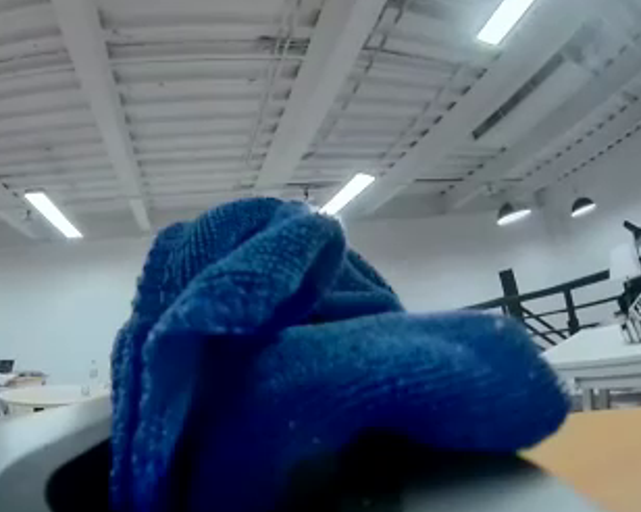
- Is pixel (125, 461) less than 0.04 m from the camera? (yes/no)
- No
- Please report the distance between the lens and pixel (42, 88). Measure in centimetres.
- The camera is 145.2 cm from pixel (42, 88).
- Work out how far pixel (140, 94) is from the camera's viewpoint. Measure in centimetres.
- About 189.3 cm from the camera.
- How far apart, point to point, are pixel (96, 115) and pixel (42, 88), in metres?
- Just about 0.494 m.
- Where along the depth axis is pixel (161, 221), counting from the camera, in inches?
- It's about 142.8 in away.
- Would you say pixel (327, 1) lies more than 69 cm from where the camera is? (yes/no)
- Yes
